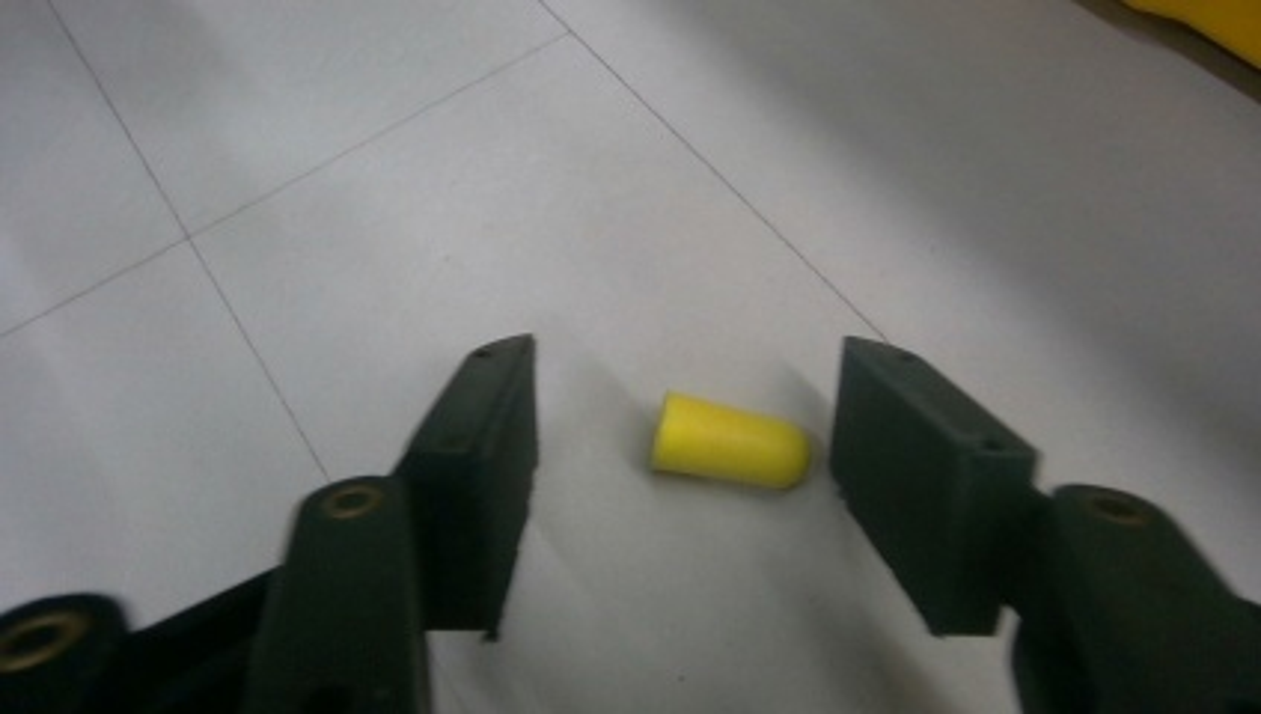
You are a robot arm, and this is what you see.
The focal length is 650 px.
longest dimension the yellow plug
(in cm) Roughly 2.4 cm.
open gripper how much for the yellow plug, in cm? Roughly 1.1 cm.
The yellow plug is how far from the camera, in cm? Roughly 9.9 cm.
